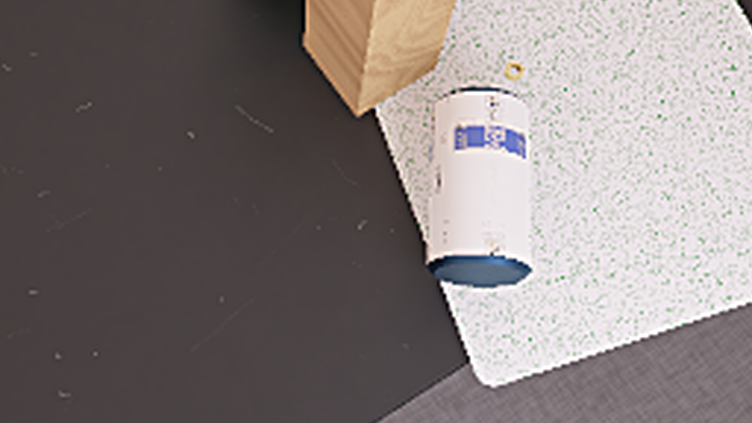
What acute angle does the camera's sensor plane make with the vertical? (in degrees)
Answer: Approximately 71°.
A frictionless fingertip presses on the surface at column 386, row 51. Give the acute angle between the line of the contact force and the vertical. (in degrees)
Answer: Approximately 90°.
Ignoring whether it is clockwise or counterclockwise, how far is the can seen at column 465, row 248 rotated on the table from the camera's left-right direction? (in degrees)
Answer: Approximately 87°.
